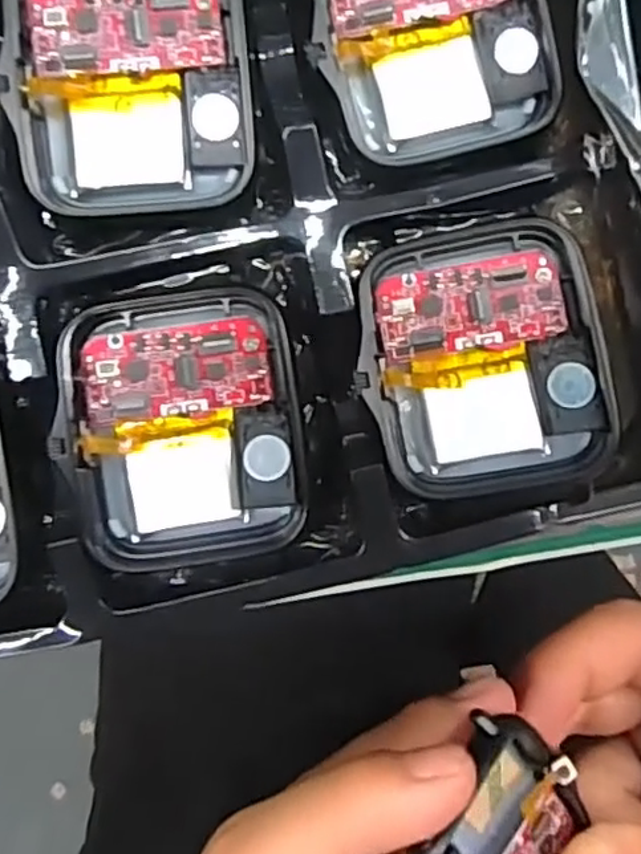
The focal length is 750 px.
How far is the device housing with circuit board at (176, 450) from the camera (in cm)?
12.1
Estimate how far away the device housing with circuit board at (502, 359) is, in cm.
12.2
